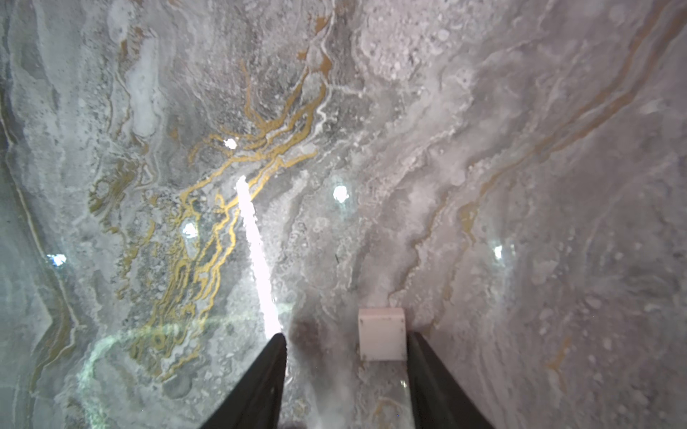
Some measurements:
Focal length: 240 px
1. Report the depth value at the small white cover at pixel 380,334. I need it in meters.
Roughly 0.097 m.
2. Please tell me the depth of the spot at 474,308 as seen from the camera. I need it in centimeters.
Roughly 9.4 cm.
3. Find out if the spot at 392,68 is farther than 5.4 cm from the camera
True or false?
True.
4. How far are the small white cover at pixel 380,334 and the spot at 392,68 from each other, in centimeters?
Roughly 9.8 cm.
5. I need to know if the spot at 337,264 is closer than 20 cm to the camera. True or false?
True.
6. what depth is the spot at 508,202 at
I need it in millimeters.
Roughly 90 mm.
